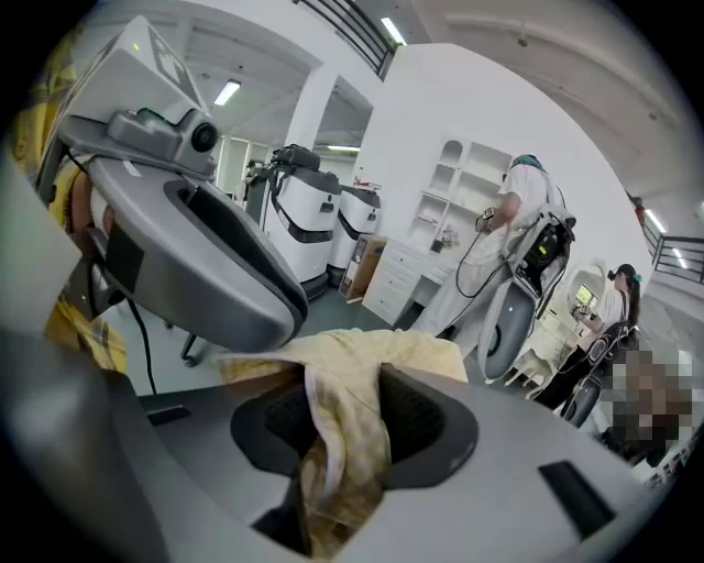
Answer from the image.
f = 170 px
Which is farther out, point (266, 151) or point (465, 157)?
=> Point (266, 151).
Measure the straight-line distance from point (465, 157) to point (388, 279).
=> About 1.3 m.
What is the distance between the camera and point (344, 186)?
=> About 1.5 m.
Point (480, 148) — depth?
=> About 1.0 m.
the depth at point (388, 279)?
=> About 1.4 m.
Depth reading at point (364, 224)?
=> About 1.6 m.
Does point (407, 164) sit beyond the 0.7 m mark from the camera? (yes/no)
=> Yes.
